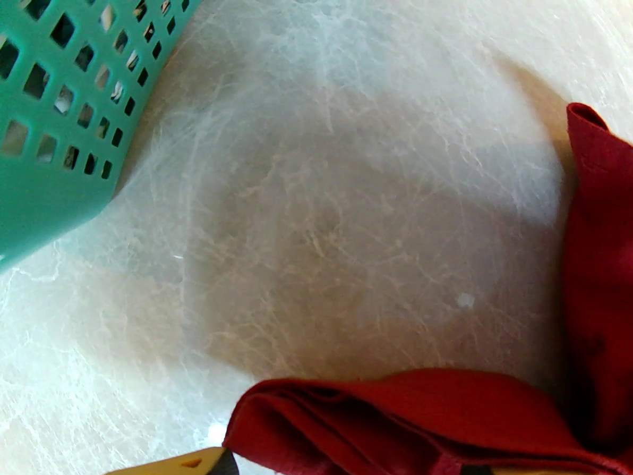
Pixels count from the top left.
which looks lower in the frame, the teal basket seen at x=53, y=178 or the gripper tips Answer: The gripper tips are lower in the frame.
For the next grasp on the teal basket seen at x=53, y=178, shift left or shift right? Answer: My answer: left.
